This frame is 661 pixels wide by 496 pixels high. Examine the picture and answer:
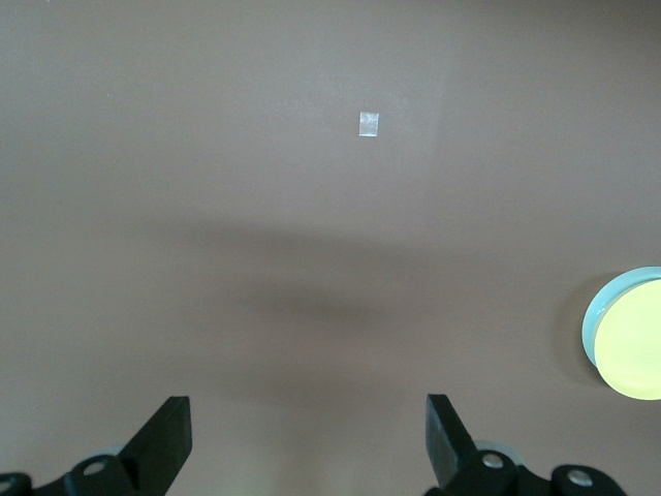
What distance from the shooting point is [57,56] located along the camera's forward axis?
50.4 centimetres

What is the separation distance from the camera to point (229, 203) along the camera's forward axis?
1.797 feet

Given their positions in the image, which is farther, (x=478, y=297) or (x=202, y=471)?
(x=202, y=471)

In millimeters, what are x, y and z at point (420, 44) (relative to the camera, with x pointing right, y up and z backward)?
(110, 262, -503)

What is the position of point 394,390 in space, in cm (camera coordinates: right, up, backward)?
(9.3, -21.1, -61.4)

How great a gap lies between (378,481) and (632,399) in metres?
0.42

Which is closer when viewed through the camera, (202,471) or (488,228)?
(488,228)

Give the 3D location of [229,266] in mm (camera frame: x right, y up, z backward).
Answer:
(-147, -19, -568)

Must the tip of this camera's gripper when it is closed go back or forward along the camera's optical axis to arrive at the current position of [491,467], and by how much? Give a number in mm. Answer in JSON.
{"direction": "back", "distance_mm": 64}

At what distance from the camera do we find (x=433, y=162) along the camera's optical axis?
53.6 centimetres

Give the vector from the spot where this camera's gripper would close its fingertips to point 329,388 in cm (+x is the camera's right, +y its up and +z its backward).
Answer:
(0.5, -14.5, -44.8)

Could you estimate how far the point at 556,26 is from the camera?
0.50 metres

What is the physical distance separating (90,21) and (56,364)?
1.594ft

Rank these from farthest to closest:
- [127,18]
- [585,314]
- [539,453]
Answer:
1. [539,453]
2. [585,314]
3. [127,18]

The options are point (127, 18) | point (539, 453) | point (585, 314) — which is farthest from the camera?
point (539, 453)

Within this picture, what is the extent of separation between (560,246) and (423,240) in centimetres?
19.5

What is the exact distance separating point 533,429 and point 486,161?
429 millimetres

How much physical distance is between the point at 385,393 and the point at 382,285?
174 millimetres

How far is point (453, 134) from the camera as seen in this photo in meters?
0.53

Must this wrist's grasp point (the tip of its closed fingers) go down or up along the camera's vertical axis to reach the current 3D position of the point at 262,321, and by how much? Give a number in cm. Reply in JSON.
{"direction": "down", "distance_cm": 4.0}

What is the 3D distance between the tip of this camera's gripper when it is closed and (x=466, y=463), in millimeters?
74

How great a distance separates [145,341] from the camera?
1.952 feet

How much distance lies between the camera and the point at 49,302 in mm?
580

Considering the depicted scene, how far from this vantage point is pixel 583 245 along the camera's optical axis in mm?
564

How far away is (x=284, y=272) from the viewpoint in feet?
1.87

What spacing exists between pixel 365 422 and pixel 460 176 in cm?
39.8

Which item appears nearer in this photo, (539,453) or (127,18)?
(127,18)
